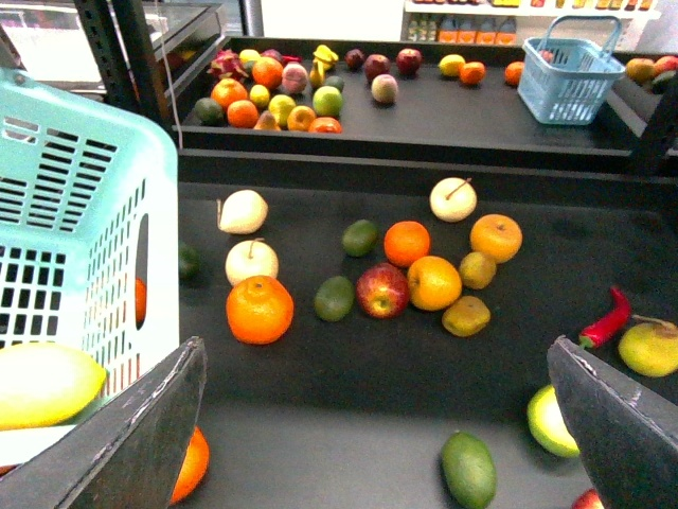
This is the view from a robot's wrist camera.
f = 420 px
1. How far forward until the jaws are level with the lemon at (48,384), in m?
In the gripper's forward direction, the gap from the tips to the lemon at (48,384) measures 0.172 m.
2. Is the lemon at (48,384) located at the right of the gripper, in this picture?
no
